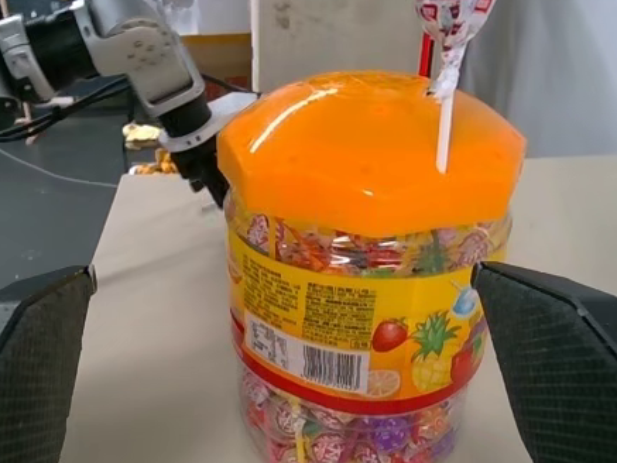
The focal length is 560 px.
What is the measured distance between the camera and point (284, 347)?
0.778 feet

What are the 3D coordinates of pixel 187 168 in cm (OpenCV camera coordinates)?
(-10.4, -5.3, 47.0)

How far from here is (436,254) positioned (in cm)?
21.1

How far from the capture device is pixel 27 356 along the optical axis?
6.9 centimetres

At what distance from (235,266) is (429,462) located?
0.144 m

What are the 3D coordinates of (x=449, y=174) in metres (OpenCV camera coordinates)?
(0.050, -0.021, 0.207)

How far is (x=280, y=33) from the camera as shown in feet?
3.526

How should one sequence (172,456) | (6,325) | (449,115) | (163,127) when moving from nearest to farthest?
(6,325)
(449,115)
(172,456)
(163,127)

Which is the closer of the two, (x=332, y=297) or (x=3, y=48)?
(x=332, y=297)

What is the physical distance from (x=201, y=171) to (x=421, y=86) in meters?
0.267

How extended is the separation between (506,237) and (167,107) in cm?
28.9

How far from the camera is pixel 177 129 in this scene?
1.469ft

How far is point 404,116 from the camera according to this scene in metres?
0.219

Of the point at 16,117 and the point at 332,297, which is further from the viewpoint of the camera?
the point at 16,117

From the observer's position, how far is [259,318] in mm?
240

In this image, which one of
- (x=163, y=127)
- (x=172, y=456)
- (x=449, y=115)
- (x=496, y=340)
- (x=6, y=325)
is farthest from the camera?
(x=163, y=127)

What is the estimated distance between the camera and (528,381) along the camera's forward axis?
0.085m

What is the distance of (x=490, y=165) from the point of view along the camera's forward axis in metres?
0.216

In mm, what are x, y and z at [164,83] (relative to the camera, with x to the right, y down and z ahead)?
(-109, -112, 417)

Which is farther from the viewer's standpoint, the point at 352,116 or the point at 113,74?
the point at 113,74

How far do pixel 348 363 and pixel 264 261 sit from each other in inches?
2.11

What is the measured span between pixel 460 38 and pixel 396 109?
0.035 meters

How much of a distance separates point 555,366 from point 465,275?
14.3 centimetres
